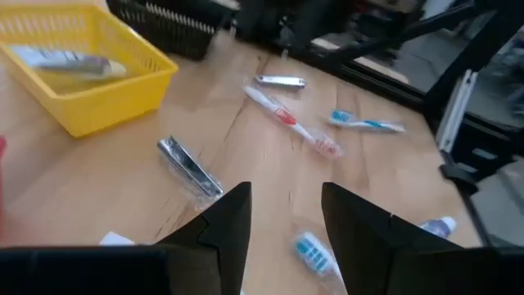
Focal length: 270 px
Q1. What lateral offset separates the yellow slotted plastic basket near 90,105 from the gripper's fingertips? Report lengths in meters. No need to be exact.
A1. left 0.15 m

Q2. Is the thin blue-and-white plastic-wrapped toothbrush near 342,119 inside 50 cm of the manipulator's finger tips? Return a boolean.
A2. true

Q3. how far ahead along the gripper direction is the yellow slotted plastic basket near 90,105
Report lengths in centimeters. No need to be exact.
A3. about 11 cm

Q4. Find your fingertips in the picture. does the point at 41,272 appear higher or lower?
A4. lower

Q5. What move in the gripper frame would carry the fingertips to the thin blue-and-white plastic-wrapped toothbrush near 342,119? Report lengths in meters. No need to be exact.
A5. right 0.10 m, then down 0.03 m, then forward 0.28 m

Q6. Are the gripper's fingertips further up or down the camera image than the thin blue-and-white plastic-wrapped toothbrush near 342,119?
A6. down

